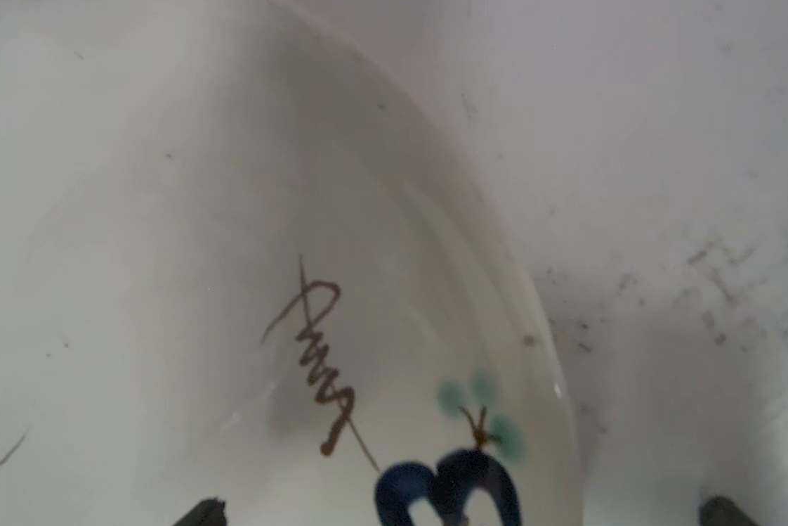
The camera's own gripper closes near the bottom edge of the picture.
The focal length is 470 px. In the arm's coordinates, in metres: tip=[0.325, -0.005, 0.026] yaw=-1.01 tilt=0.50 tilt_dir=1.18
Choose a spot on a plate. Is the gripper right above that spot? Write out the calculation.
Plate: pixel (174, 280)
Spot straight below the gripper: (463, 515)
Error right in the picture ≈ -0.076 m
Error up in the picture ≈ 0.042 m
Picture right, in the arm's axes = (cos(yaw), sin(yaw)) = (cos(-1.01), sin(-1.01)) = (0.532, -0.847)
Picture up, in the arm's axes = (-sin(yaw), cos(yaw)) = (0.847, 0.532)
Move = error right × picture right + error up × picture up = -0.076 × (0.532, -0.847) + 0.042 × (0.847, 0.532) = (-0.005, 0.087) m
Target = tip + move = (0.325, -0.005) + (-0.005, 0.087) = (0.320, 0.082) m
Distance to move = √((-0.005)² + 0.087²) = 0.087 m
Lined up (within 0.02 m)? 0.087 ≥ 0.02, so no
